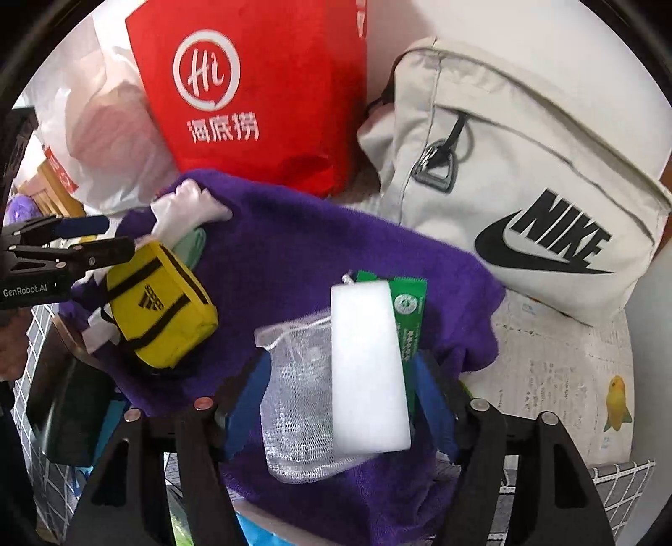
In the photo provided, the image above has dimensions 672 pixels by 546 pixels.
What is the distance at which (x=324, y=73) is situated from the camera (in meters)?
0.142

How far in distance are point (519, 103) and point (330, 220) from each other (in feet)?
0.590

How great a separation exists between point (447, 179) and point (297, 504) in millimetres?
229

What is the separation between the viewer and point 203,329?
0.507 ft

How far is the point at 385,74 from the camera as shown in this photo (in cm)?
21.4

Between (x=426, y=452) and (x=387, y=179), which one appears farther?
(x=387, y=179)

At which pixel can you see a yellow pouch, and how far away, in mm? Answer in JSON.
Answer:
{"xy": [162, 304], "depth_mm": 159}

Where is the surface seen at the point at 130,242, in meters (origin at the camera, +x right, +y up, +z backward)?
(-0.148, 0.031, -0.135)

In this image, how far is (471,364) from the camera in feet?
0.460

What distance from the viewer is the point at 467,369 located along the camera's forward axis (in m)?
0.143

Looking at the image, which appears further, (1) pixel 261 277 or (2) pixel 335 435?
(1) pixel 261 277

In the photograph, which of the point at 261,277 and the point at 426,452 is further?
the point at 261,277

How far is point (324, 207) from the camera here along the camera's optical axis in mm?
209

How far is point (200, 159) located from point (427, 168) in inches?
9.58

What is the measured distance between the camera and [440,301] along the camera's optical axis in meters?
0.176

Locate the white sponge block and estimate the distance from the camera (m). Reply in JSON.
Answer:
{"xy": [368, 366], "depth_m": 0.117}

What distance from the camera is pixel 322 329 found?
168mm

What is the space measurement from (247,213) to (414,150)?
0.550 feet

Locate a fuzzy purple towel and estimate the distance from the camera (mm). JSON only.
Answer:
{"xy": [303, 252], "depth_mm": 219}

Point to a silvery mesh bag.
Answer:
(294, 399)

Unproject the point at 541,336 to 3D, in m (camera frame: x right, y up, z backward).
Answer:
(0.178, -0.045, -0.177)

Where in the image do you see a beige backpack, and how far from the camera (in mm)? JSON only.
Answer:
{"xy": [525, 189], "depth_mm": 137}

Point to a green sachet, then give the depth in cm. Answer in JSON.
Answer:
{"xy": [410, 313], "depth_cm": 18.4}
